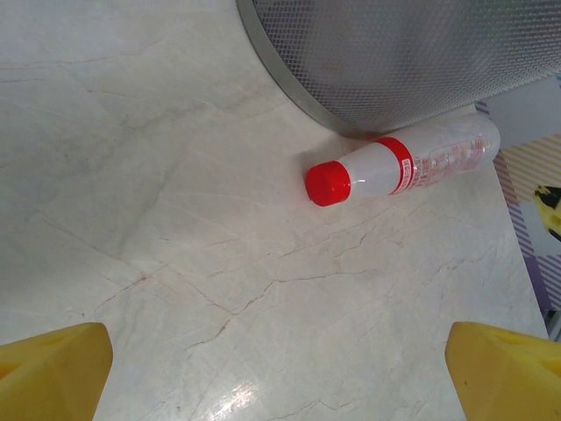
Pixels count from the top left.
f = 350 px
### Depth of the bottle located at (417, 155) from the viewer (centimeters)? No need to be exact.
Around 26 cm.

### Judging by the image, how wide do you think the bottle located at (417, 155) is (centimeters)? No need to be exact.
5 cm or so.

